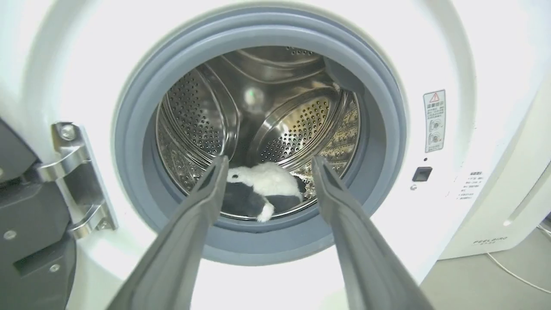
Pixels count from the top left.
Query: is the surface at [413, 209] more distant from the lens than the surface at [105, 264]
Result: yes
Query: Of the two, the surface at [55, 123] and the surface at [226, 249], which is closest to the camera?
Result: surface at [55, 123]
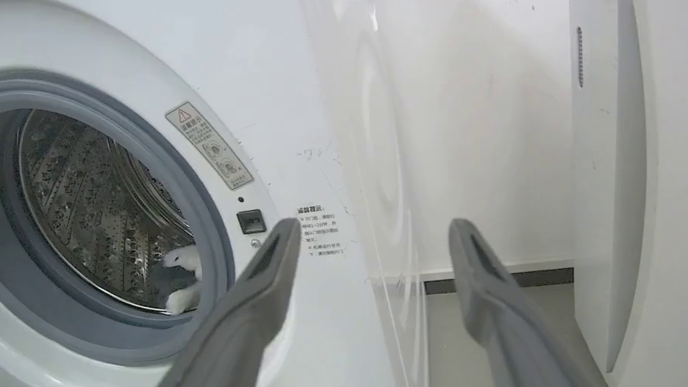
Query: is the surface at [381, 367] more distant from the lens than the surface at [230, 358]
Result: yes
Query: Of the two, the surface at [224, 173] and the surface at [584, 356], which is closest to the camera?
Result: surface at [224, 173]
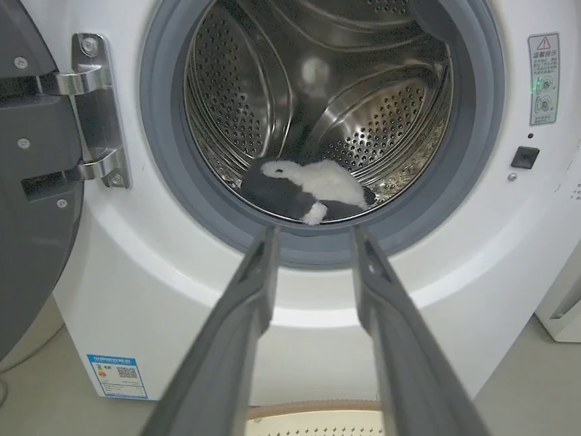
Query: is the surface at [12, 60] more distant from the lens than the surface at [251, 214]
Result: no
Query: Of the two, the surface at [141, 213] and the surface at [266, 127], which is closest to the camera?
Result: surface at [141, 213]
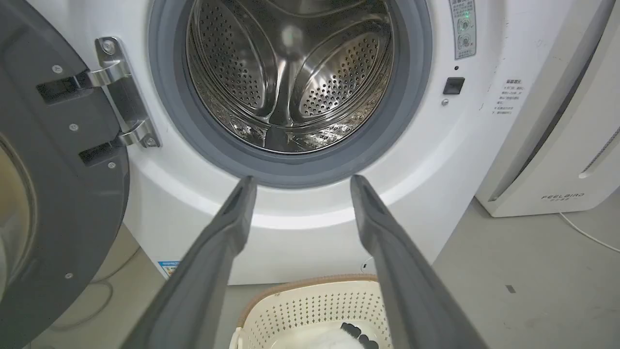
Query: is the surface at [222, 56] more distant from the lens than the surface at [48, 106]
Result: yes
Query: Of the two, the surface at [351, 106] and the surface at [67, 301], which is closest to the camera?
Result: surface at [67, 301]
